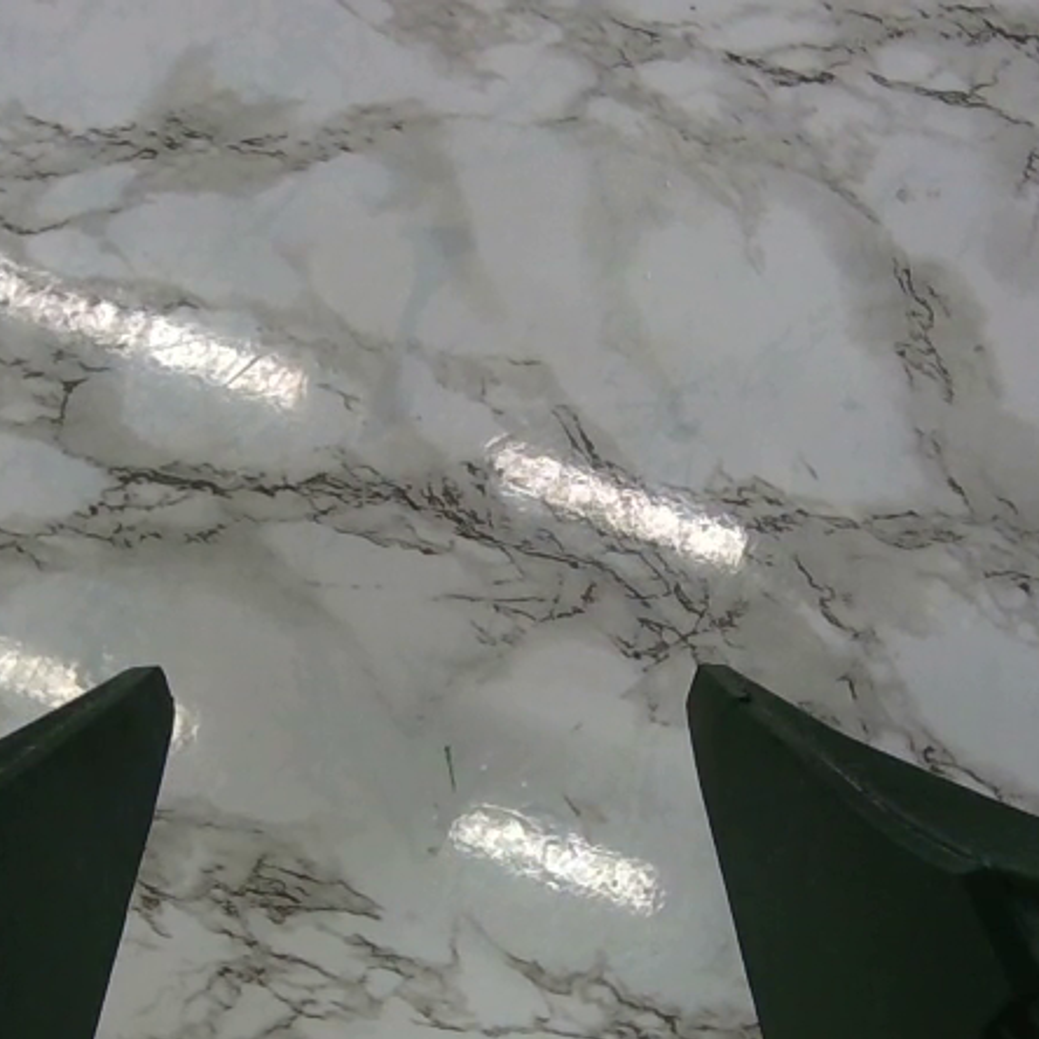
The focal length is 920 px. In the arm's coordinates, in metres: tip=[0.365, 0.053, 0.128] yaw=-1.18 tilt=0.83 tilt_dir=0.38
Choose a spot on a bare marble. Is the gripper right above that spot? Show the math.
Bare marble: pixel (422, 373)
Where the gripper would land: (435, 620)
Offset right in the picture ≈ -0.004 m
Offset up in the picture ≈ 0.070 m
Picture right, in the arm's axes = (cos(yaw), sin(yaw)) = (cos(-1.18), sin(-1.18)) = (0.381, -0.925)
Picture up, in the arm's axes = (-sin(yaw), cos(yaw)) = (0.925, 0.381)
Move = offset right × picture right + offset up × picture up = -0.004 × (0.381, -0.925) + 0.070 × (0.925, 0.381) = (0.063, 0.030) m
New position = tip + move = (0.365, 0.053) + (0.063, 0.030) = (0.428, 0.083) m
Distance to move = √(0.063² + 0.030²) = 0.070 m
Lined up (within 0.02 m)? 0.070 ≥ 0.02, so no
